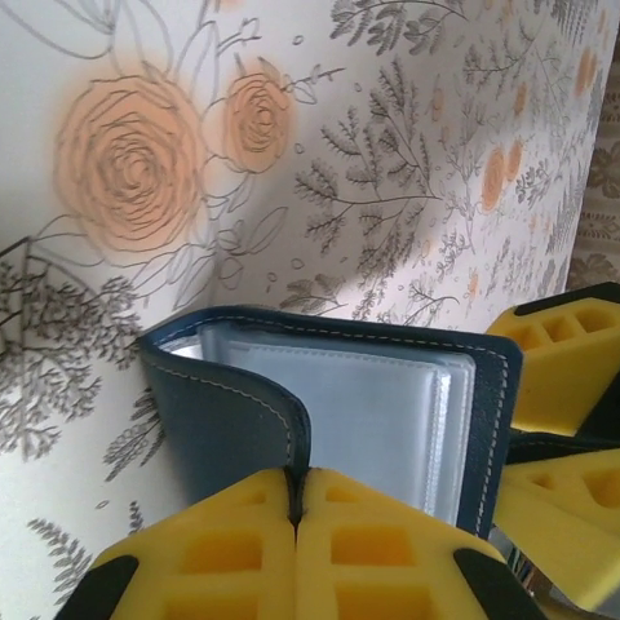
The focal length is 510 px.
Query: from the fingertips, is the card holder at (230, 428) under 4 centimeters away
Return JSON.
Result: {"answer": true}
